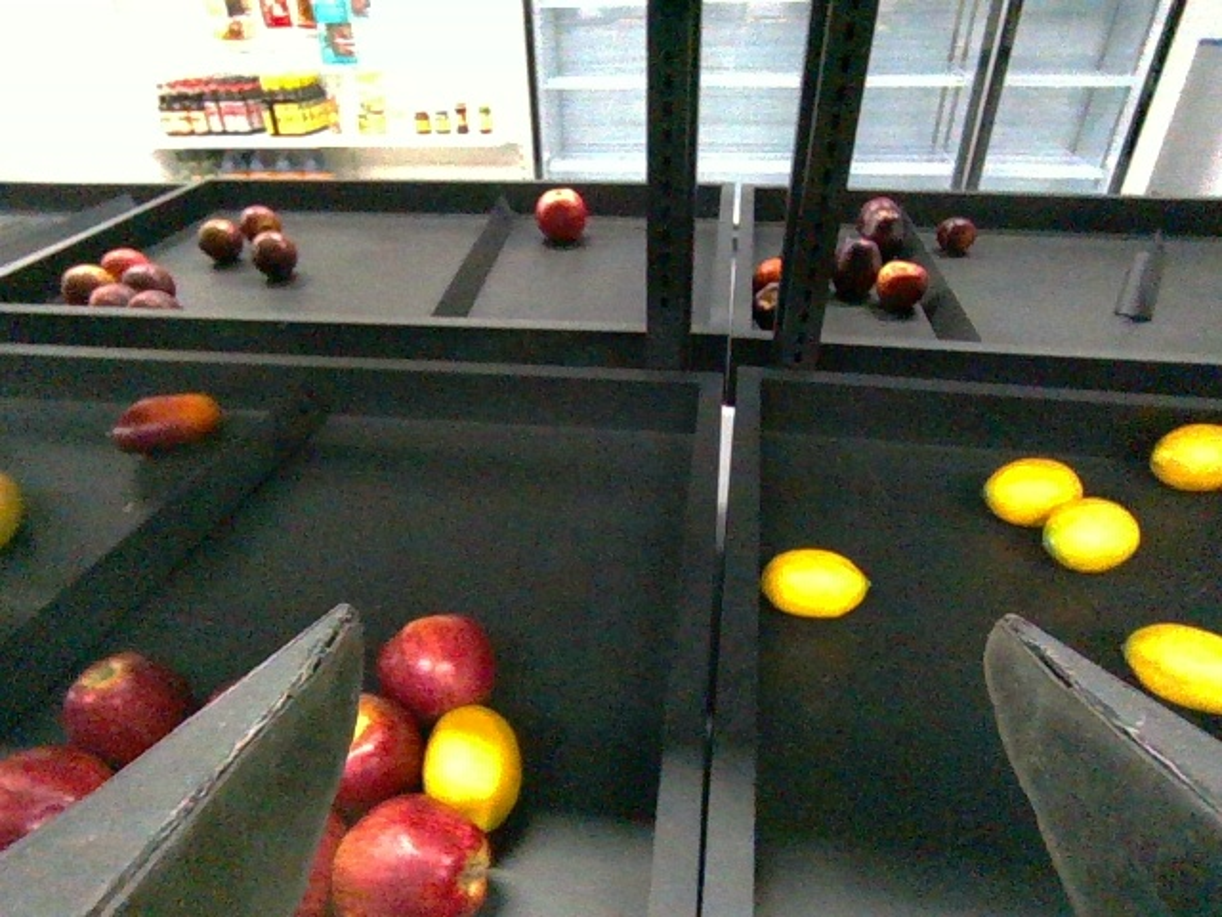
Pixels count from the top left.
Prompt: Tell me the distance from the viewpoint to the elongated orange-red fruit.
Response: 86.3 cm

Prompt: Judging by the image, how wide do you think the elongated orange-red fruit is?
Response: 6.2 cm

